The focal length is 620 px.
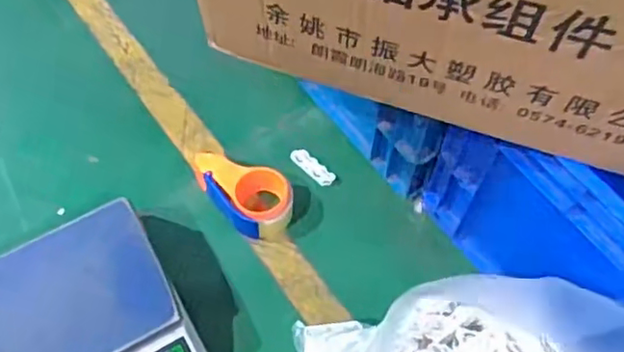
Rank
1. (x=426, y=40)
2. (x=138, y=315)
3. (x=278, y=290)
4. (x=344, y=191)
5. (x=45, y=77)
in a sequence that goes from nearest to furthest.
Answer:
(x=426, y=40)
(x=138, y=315)
(x=278, y=290)
(x=344, y=191)
(x=45, y=77)

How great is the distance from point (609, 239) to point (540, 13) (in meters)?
0.284

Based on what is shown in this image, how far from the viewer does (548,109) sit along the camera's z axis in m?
0.548

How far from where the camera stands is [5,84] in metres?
1.087

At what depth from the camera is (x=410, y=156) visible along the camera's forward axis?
0.890 meters

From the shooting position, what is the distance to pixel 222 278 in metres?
0.916

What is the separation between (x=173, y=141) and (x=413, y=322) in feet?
1.853

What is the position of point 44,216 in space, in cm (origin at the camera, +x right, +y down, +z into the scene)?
(-41.5, 6.3, 97.1)

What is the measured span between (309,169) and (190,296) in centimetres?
26.9

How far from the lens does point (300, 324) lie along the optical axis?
87.4 centimetres

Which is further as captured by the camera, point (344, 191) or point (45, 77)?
point (45, 77)

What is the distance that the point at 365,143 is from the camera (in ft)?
3.302

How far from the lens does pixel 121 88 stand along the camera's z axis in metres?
1.135

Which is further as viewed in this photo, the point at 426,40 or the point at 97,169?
the point at 97,169

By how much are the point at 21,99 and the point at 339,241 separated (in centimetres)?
60.5

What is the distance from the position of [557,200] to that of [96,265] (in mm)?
570

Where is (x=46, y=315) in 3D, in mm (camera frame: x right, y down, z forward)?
(-337, 177, 795)

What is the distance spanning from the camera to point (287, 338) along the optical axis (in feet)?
2.845

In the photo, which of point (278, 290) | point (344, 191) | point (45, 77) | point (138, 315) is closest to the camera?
point (138, 315)

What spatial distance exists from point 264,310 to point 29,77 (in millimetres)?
608

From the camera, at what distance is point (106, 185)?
102.8 cm

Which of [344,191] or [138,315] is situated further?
[344,191]

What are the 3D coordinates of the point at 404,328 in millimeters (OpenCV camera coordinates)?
(96, 157, 647)
